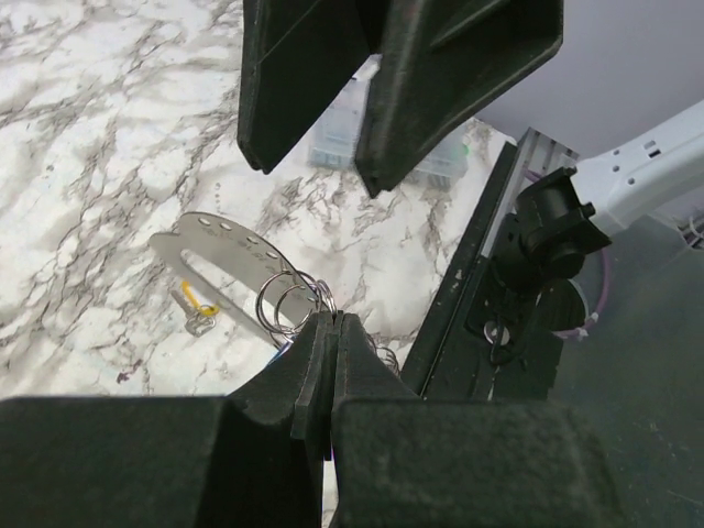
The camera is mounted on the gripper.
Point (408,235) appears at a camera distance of 522 mm.
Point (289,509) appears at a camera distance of 63 mm.
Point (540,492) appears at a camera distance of 29 mm.
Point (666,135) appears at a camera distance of 350 mm.
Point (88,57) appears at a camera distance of 537 mm.
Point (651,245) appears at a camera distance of 627 mm.
